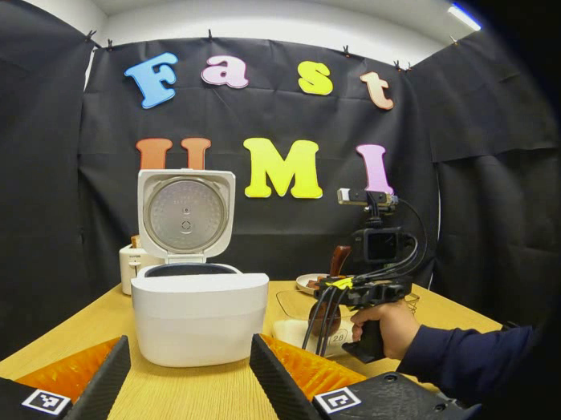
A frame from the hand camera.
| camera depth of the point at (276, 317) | 57.8 cm. |
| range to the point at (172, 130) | 94.7 cm. |
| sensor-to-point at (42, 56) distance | 50.2 cm. |
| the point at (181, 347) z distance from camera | 31.0 cm. |
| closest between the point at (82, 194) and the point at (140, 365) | The point at (140, 365). |
